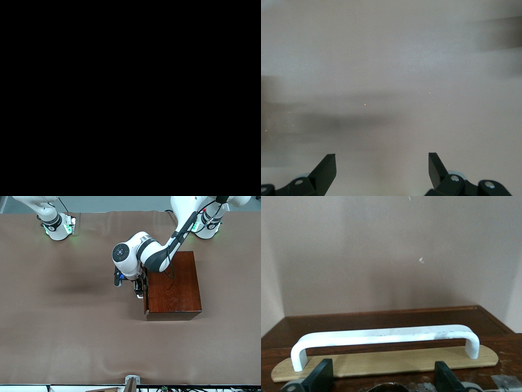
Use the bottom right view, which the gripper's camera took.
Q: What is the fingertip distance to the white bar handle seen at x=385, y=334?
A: Approximately 3.7 cm
